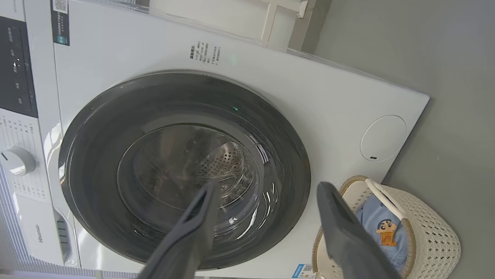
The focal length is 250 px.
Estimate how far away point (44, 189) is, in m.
0.466
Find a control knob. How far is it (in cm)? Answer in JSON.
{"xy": [17, 159], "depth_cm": 41.9}
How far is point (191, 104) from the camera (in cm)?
37.6
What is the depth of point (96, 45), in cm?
35.5
